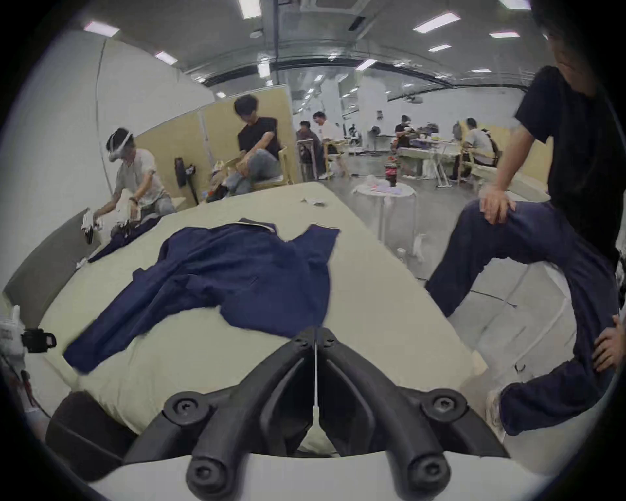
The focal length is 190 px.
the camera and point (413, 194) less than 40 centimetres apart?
nope
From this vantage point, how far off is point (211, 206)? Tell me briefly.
Close to 97.8 centimetres.
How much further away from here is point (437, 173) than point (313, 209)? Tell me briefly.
Point (437, 173) is farther by 172.4 centimetres.
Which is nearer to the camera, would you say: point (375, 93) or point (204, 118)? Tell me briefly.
Closer: point (204, 118)
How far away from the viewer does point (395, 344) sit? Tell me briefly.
About 22.6 centimetres.
